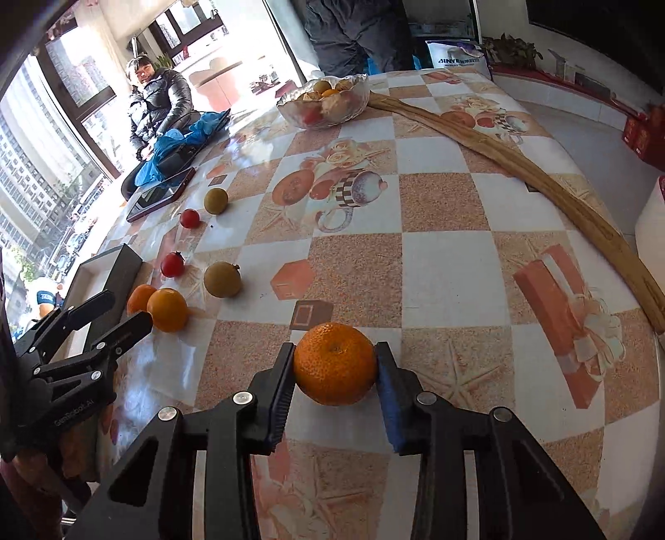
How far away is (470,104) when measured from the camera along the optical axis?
0.772 ft

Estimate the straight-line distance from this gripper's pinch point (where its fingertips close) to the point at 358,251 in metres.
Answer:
0.069

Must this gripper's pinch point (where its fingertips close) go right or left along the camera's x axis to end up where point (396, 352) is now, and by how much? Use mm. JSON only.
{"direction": "right", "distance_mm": 30}

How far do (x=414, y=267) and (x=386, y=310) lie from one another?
32 mm

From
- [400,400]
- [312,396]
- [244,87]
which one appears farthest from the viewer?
[244,87]

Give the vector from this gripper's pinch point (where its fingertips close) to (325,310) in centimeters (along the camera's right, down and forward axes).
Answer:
(-0.7, -2.1, 2.1)

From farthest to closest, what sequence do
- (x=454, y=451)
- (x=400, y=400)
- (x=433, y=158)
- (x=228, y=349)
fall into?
(x=433, y=158) → (x=228, y=349) → (x=400, y=400) → (x=454, y=451)

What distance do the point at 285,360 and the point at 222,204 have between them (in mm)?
198

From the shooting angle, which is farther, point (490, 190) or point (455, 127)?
point (455, 127)

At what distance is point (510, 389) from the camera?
9.8cm

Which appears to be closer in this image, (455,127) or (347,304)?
(347,304)

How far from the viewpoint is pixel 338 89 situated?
0.279 metres

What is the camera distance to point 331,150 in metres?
0.244

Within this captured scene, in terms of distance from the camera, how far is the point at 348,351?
0.334ft

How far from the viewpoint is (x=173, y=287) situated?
205mm

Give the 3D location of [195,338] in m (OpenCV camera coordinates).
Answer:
(-0.104, 0.041, 0.167)

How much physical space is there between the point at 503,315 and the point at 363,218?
0.372 ft

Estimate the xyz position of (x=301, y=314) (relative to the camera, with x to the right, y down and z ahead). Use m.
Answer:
(-0.020, 0.019, 0.153)

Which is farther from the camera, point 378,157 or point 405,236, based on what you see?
point 378,157

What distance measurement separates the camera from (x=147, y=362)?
0.170 m

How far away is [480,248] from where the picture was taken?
0.141 metres

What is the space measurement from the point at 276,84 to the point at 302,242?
1.247m

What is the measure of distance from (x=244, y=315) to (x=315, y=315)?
52mm

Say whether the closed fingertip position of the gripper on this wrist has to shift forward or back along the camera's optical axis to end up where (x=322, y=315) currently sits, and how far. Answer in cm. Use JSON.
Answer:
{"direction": "forward", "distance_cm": 2.0}

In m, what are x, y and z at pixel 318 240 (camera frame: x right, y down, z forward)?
(-0.012, -0.030, 0.180)

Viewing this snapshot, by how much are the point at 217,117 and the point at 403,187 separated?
18.76 inches

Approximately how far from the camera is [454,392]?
10.7 centimetres
